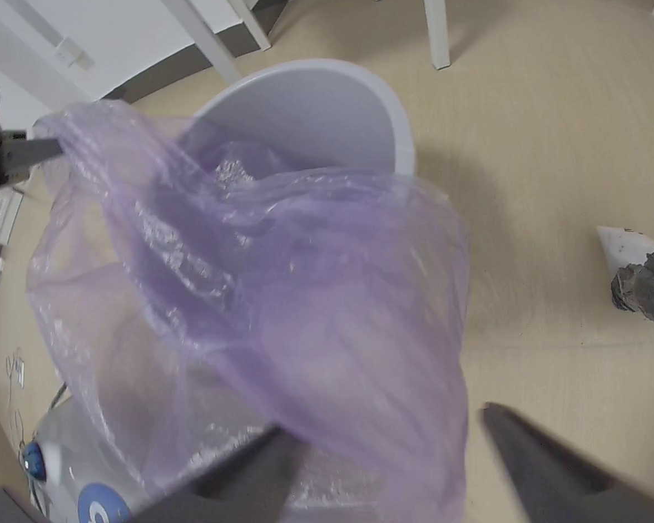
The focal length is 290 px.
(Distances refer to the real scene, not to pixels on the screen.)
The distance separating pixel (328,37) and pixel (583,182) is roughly 0.647 meters.
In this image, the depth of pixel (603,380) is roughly 0.224 meters.
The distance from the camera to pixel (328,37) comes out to 0.602 meters.
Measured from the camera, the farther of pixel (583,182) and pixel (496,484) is pixel (583,182).
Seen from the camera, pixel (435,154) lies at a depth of 0.398 meters.
